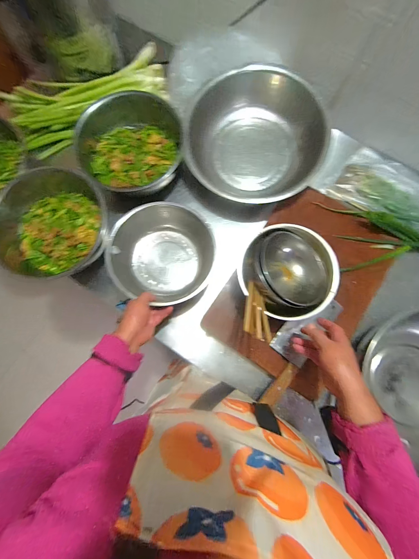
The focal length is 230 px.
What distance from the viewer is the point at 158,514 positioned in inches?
7.30

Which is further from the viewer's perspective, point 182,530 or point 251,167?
point 251,167

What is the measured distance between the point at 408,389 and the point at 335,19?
0.834 m

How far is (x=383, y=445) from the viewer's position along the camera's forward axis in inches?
12.09

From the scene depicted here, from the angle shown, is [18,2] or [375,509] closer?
[375,509]

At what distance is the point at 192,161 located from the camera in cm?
58.5

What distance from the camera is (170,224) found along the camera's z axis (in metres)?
0.578

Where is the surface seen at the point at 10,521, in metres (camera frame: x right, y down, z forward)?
(-0.421, 0.512, 0.486)

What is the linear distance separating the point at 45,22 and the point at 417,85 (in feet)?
3.017

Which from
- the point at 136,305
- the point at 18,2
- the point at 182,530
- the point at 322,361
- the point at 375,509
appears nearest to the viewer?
the point at 182,530

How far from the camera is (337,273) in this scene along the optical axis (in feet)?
1.603

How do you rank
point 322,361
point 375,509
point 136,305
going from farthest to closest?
1. point 136,305
2. point 322,361
3. point 375,509

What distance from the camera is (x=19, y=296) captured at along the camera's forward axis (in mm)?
1334

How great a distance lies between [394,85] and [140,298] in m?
0.761

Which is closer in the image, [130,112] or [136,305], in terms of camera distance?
[136,305]

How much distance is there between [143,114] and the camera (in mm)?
762

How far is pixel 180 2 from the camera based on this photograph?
0.647m

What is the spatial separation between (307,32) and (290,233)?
0.441 meters

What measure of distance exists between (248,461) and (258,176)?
661mm

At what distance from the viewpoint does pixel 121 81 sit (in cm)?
65.6

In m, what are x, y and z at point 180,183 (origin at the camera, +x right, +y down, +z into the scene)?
(-0.084, -0.277, 0.665)

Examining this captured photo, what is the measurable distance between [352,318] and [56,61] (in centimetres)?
106.8

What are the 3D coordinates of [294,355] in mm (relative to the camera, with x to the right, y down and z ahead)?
(196, 175, 531)
